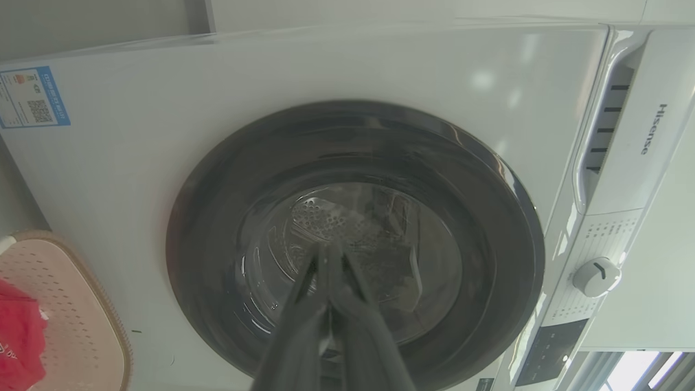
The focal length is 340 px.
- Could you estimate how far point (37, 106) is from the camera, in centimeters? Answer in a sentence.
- Looking through the camera, point (37, 106) is about 38cm away.
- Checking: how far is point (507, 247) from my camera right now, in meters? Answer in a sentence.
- The camera is separated from point (507, 247) by 0.38m.
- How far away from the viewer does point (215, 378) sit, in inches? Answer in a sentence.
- From the viewpoint of this photo, point (215, 378) is 24in away.
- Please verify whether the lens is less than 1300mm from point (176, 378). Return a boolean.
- true
